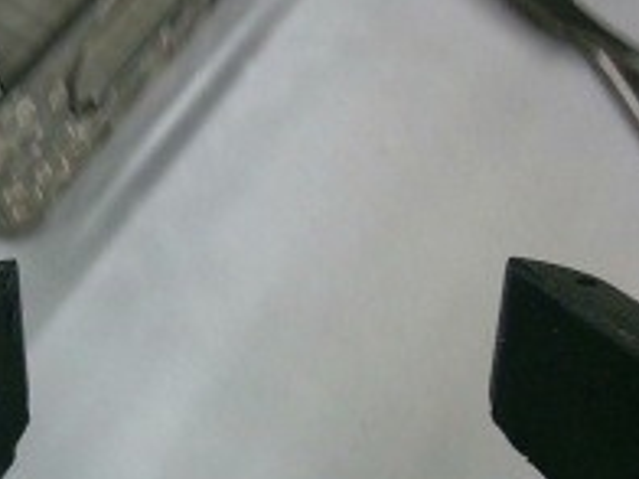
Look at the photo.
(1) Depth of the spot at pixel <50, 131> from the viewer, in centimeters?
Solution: 17.6 centimeters
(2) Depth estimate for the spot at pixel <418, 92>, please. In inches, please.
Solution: 10.3 inches
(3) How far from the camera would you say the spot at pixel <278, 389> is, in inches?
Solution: 8.4 inches
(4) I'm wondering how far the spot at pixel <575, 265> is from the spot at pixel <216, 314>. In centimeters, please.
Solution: 12.3 centimeters
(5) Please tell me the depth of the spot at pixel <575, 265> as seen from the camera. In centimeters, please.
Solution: 25.3 centimeters
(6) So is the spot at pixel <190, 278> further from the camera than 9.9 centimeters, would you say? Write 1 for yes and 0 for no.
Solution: 1
